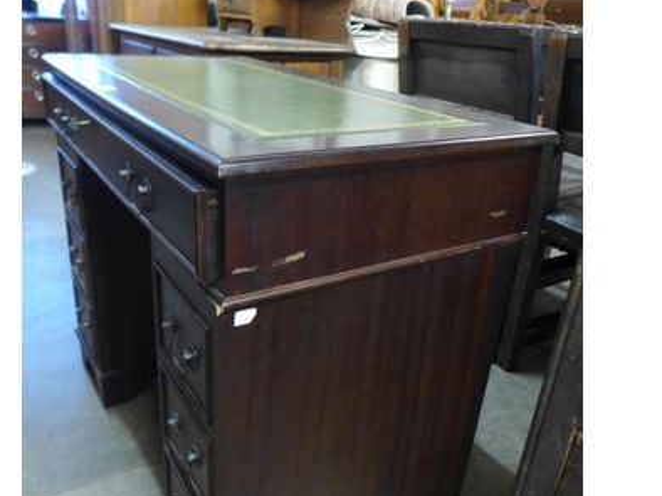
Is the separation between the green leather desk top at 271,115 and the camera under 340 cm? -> Yep.
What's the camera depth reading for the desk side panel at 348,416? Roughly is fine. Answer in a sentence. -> The depth of the desk side panel at 348,416 is 146 cm.
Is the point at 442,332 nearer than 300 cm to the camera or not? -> Yep.
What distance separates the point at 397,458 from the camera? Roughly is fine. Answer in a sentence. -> Relative to the camera, the point at 397,458 sits at a depth of 159 cm.
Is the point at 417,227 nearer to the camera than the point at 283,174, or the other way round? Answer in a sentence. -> Of the point at 283,174 and the point at 417,227, nearest the camera position is the point at 283,174.
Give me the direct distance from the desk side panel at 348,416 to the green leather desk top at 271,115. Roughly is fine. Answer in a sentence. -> The 3D distance between the desk side panel at 348,416 and the green leather desk top at 271,115 comes to 55 cm.
